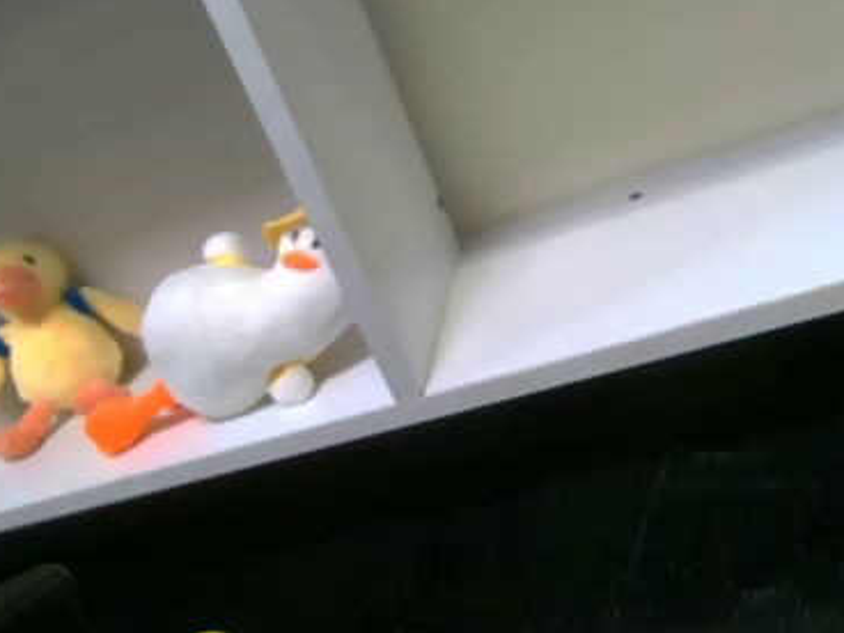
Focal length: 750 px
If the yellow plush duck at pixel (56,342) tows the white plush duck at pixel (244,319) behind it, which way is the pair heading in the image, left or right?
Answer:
left
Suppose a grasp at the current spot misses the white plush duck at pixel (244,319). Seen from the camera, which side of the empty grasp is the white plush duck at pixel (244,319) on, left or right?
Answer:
left
